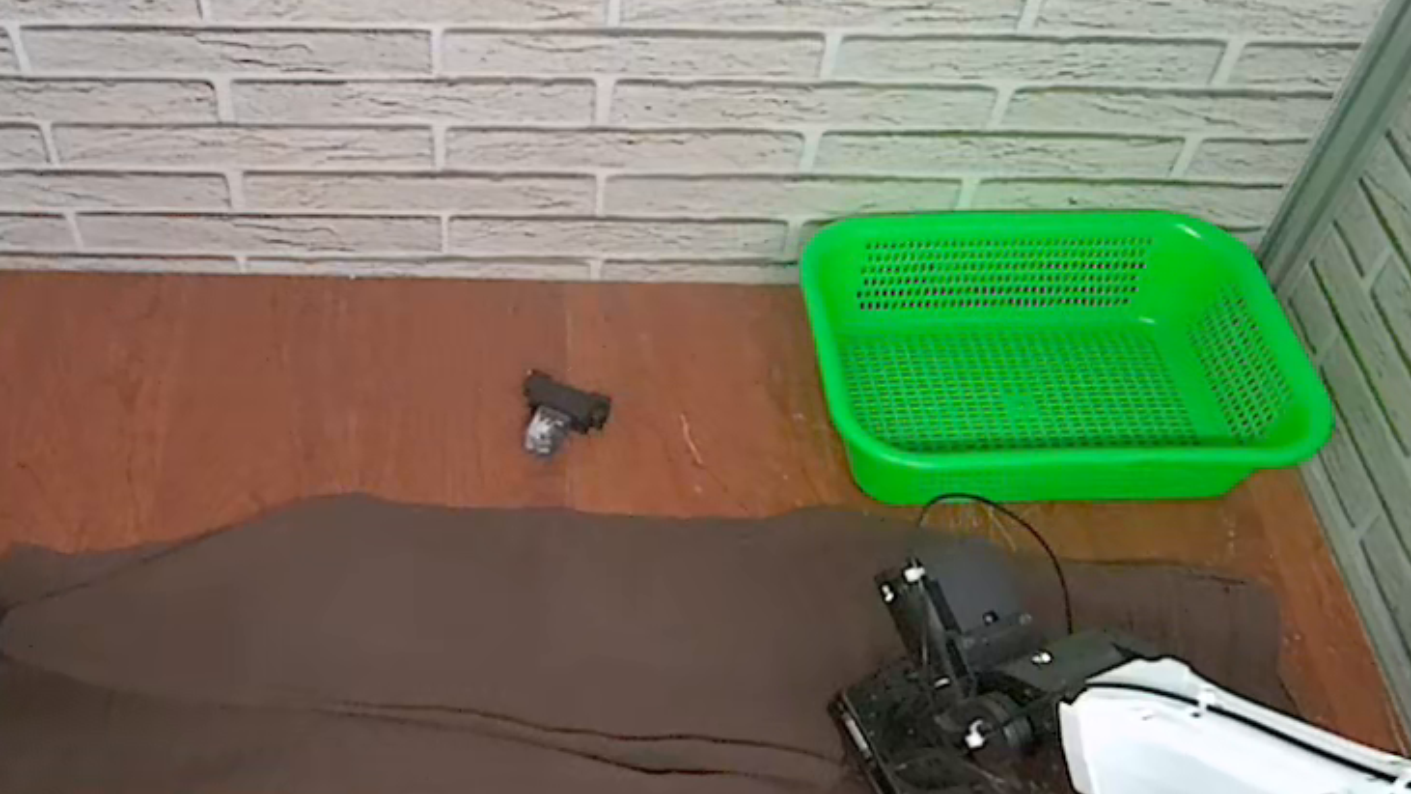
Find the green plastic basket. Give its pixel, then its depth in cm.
(1122, 354), 121.9 cm
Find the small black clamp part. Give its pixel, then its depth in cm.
(553, 410), 113.9 cm
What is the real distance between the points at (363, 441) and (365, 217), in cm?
21.6
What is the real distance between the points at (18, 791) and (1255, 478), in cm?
95.6
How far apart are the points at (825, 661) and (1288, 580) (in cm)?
39.0
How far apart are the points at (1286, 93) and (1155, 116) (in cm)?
10.0
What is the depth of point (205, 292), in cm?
124.9
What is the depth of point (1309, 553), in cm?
109.4
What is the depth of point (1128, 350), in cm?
121.9
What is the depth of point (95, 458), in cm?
112.9
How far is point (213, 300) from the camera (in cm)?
124.1
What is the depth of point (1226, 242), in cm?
119.1
